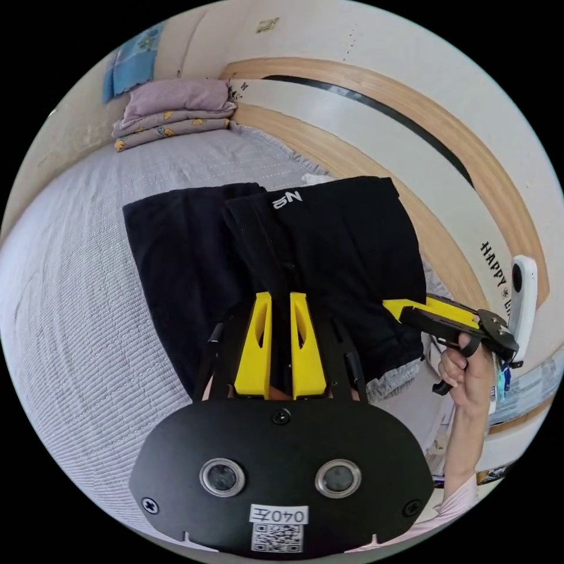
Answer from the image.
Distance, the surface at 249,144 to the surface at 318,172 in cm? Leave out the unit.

42.6

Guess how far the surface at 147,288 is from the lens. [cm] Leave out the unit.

19.8

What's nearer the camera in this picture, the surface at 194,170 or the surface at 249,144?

surface at 194,170

